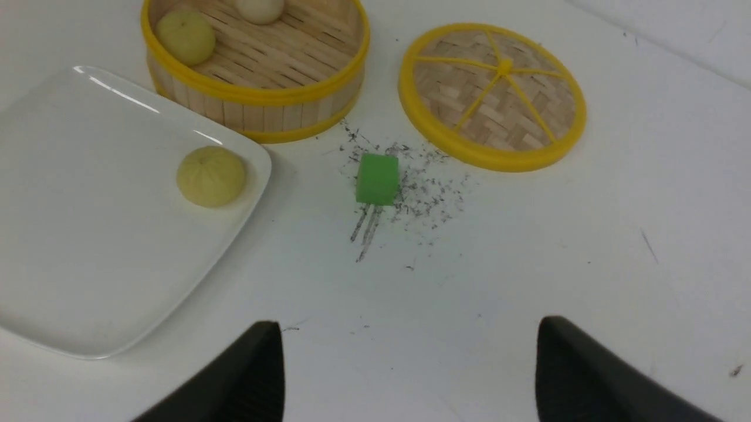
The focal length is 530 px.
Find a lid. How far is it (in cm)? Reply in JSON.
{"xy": [491, 95], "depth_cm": 57.6}
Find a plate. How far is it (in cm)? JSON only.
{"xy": [113, 247], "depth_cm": 43.7}
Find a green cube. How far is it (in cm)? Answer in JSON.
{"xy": [379, 166], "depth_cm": 49.3}
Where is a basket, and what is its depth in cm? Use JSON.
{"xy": [256, 91], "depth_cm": 47.5}
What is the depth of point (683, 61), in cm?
73.1
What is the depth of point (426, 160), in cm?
55.3
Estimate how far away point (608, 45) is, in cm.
72.0
